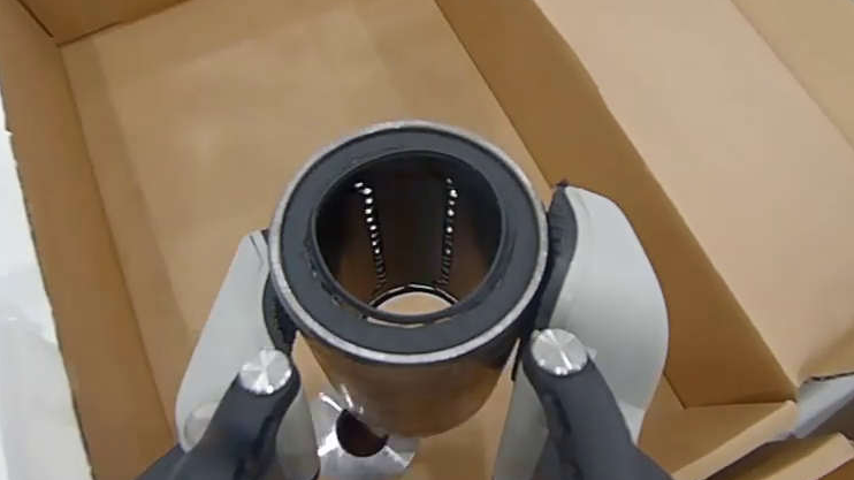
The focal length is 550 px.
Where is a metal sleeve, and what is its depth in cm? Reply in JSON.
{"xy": [402, 371], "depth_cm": 9.8}
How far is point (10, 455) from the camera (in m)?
0.221
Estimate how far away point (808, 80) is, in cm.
31.7
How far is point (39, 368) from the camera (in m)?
0.234
